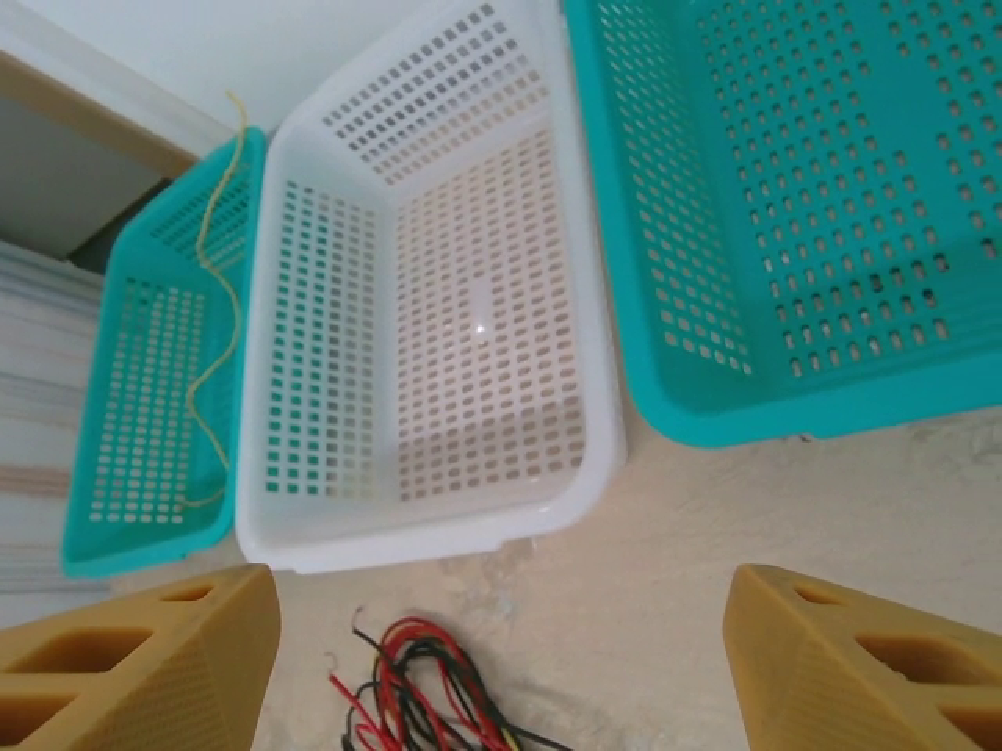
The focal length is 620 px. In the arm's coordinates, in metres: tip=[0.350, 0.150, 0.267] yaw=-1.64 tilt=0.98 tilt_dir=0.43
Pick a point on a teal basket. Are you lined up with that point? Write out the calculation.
Teal basket: at (799, 152)
Spot straight below the gripper: (821, 597)
Error right in the picture ~ 0.028 m (as if seen from straight overhead; perspective puts the point's pixel left of the landing spot)
Error up in the picture ~ 0.231 m
Picture right, in the arm's axes = (cos(yaw), sin(yaw)) = (cos(-1.64), sin(-1.64)) = (-0.069, -0.998)
Picture up, in the arm's axes = (-sin(yaw), cos(yaw)) = (0.998, -0.069)
Move = error right * picture right + error up * picture up = 0.028 * (-0.069, -0.998) + 0.231 * (0.998, -0.069) = (0.229, -0.044) m
New position = tip + move = (0.350, 0.150) + (0.229, -0.044) = (0.579, 0.106) m
Distance to move = sqrt(0.229**2 + (-0.044)**2) = 0.233 m
Lined up (within 0.02 m)? 0.233 >= 0.02, so no
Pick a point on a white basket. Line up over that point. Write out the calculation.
White basket: at (429, 413)
Spot straight below the gripper: (821, 597)
Error right in the picture ~ -0.239 m
Error up in the picture ~ 0.127 m
Picture right, in the arm's axes = (cos(yaw), sin(yaw)) = (cos(-1.64), sin(-1.64)) = (-0.069, -0.998)
Picture up, in the arm's axes = (-sin(yaw), cos(yaw)) = (0.998, -0.069)
Move = error right * picture right + error up * picture up = -0.239 * (-0.069, -0.998) + 0.127 * (0.998, -0.069) = (0.143, 0.230) m
New position = tip + move = (0.350, 0.150) + (0.143, 0.230) = (0.493, 0.380) m
Distance to move = sqrt(0.143**2 + 0.230**2) = 0.271 m
Lined up before moving (within 0.02 m)? 0.271 >= 0.02, so no
